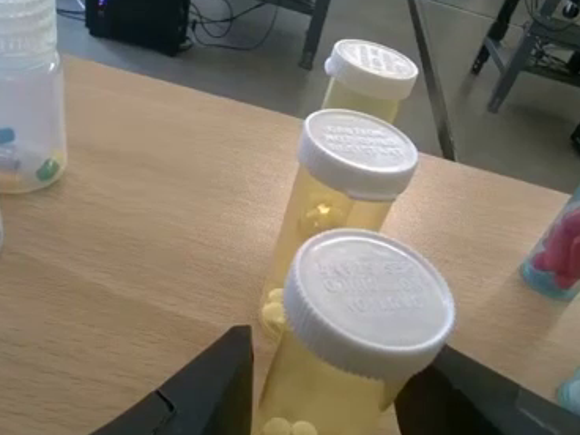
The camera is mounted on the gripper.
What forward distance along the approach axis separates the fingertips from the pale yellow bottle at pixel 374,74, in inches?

2.2in or so.

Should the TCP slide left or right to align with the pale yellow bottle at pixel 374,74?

Should be right.

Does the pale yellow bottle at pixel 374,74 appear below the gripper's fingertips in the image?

No.

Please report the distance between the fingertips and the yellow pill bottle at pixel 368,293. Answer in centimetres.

approx 3.9cm

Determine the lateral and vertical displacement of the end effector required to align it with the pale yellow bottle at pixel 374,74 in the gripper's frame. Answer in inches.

Shift 0.6in to the right and 2.1in up.

